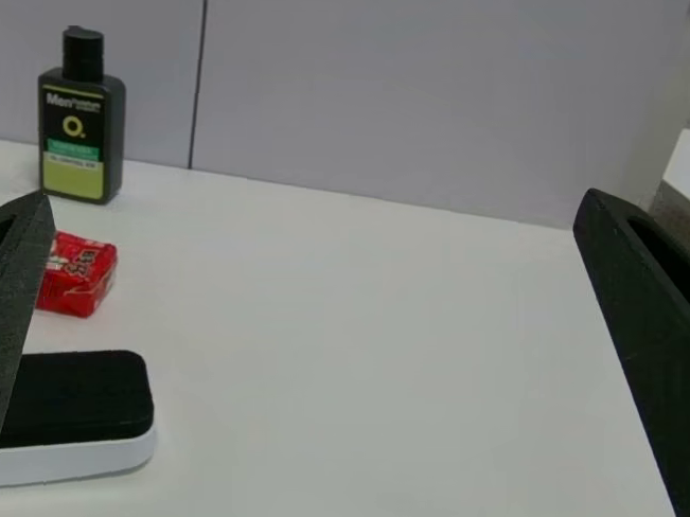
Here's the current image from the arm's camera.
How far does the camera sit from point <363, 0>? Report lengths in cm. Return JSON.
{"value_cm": 59}
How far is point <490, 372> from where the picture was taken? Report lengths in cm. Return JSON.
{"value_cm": 46}
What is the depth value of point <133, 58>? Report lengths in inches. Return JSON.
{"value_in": 24}
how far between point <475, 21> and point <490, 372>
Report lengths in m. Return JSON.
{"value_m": 0.31}
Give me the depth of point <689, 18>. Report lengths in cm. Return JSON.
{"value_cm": 61}
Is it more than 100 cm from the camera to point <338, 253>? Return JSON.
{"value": false}
